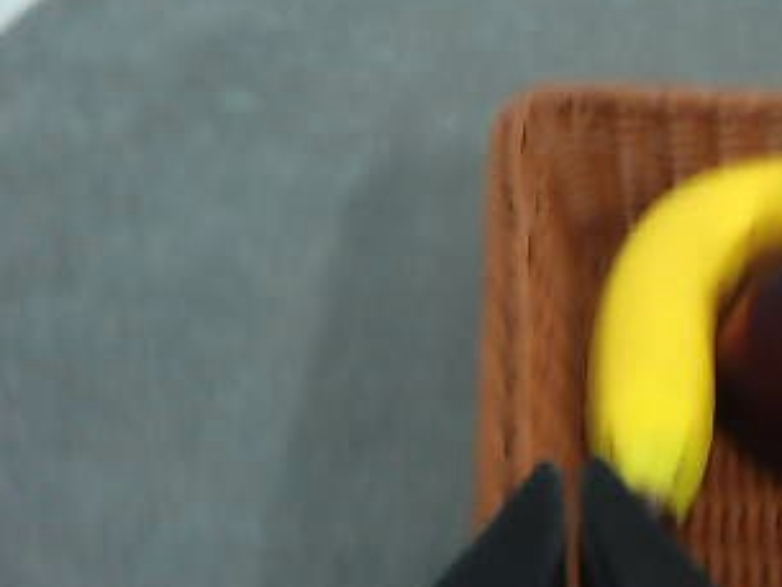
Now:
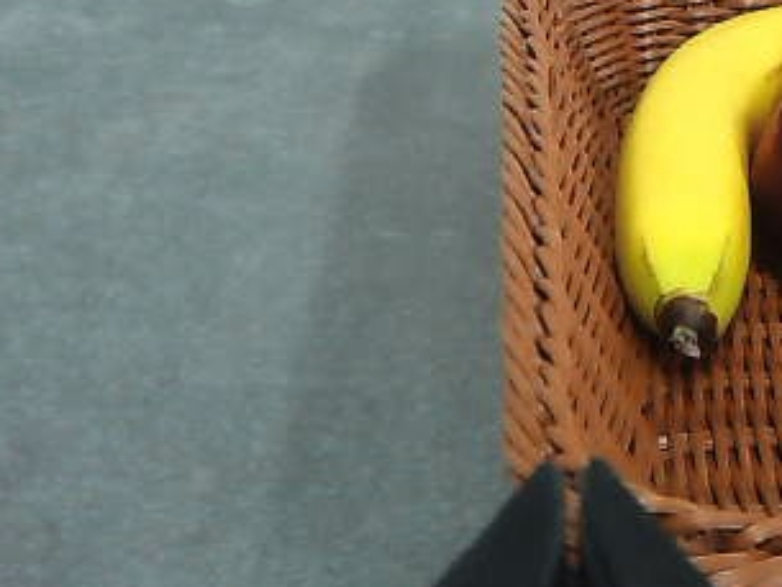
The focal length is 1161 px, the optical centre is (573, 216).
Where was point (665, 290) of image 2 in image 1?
[629, 480]
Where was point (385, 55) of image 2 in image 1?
[372, 169]
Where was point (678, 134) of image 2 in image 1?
[649, 308]
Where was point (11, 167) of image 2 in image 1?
[2, 284]
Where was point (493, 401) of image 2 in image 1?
hidden
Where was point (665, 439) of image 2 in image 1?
out of view
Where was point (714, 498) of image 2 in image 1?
out of view
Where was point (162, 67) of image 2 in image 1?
[154, 175]
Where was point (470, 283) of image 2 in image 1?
[443, 432]
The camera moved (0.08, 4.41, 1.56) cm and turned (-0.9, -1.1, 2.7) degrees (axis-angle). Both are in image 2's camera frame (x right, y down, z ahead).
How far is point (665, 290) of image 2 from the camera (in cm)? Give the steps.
Same point in image 1: (629, 480)
Lens distortion: small
Without the rotation = (629, 480) rotated by (0.9, 1.1, -2.7) degrees = (663, 458)
Disparity in y = 458 - 290 = 168 px
Pixels from centre = 458 - 216 = 242 px
Depth = (focal length · move down - pixels from centre · move ahead) / disparity = (1161 · 4.41 - 242 · 1.56) / 168 = (5120.01 - 377.52) / 168 = 4742.49 / 168 = 28.2 cm
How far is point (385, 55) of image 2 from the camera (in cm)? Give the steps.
Same point in image 1: (372, 169)
Lens distortion: small
Without the rotation = (372, 169) rotated by (0.9, 1.1, -2.7) degrees = (392, 160)
Disparity in y = 160 - 55 = 105 px
Pixels from centre = 160 - 216 = -56 px
Depth = (focal length · move down - pixels from centre · move ahead) / disparity = (1161 · 4.41 - (-56) · 1.56) / 105 = (5120.01 - (-87.36)) / 105 = 5207.37 / 105 = 49.6 cm
